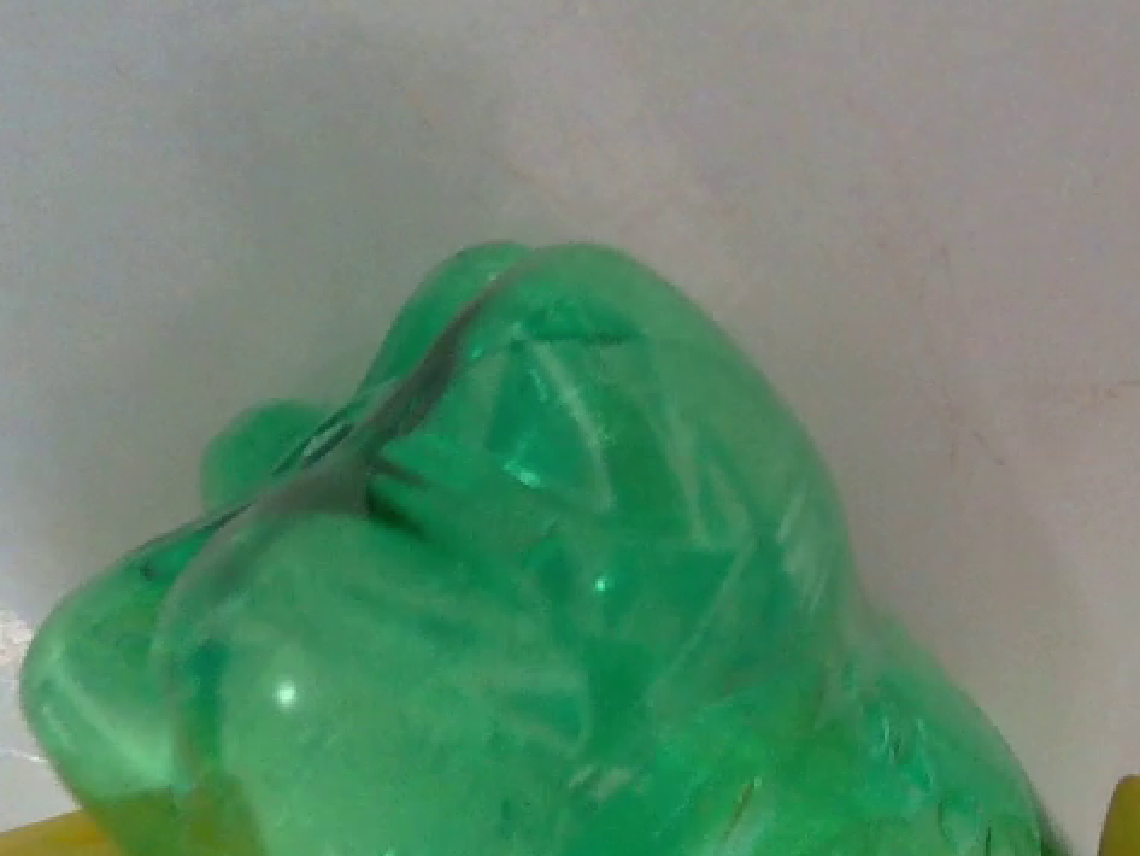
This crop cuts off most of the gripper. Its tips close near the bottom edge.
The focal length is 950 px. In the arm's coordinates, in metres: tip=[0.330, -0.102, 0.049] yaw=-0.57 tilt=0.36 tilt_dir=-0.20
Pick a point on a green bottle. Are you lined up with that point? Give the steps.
Green bottle: at (514, 717)
Spot straight below the gripper: (672, 826)
Error right in the picture ≈ -0.016 m
Error up in the picture ≈ 0.023 m
Picture right, in the arm's axes = (cos(yaw), sin(yaw)) = (cos(-0.57), sin(-0.57)) = (0.842, -0.540)
Picture up, in the arm's axes = (-sin(yaw), cos(yaw)) = (0.540, 0.842)
Move = error right * picture right + error up * picture up = -0.016 * (0.842, -0.540) + 0.023 * (0.540, 0.842) = (-0.001, 0.028) m
New position = tip + move = (0.330, -0.102) + (-0.001, 0.028) = (0.329, -0.074) m
Length of the move = sqrt((-0.001)^2 + 0.028^2) = 0.028 m
Lined up (within 0.02 m)? 0.028 >= 0.02, so no
